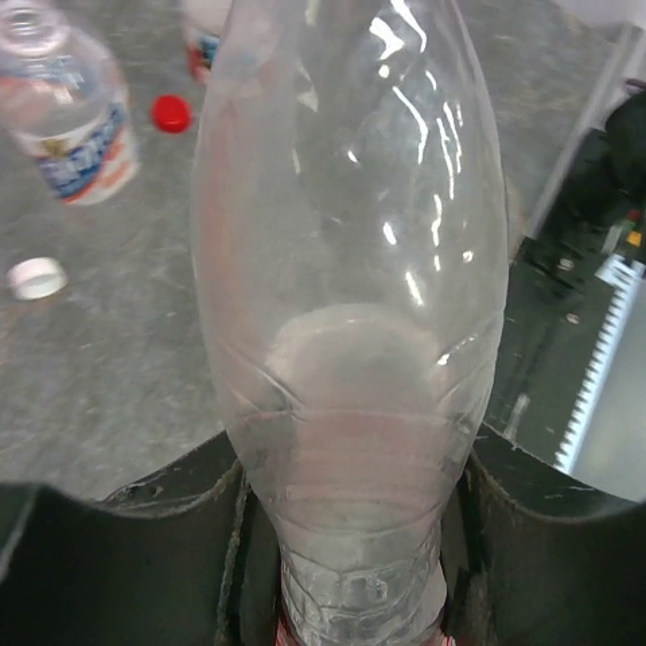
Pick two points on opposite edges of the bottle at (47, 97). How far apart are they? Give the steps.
True size ~ 6.5 cm
Edge pixels: (7, 128), (108, 51)
Size in pixels = sqrt((108 - 7)**2 + (128 - 51)**2) = 127 px
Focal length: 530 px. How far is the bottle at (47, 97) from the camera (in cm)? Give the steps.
Depth = focal length * true size / size in pixels = 530 * 6.5 / 127 = 27.1 cm
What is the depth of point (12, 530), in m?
0.033
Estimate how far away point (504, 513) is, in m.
0.067
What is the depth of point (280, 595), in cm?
11.0
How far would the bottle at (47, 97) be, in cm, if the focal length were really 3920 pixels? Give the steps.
Depth = focal length * true size / size in pixels = 3920 * 6.5 / 127 = 200.6 cm
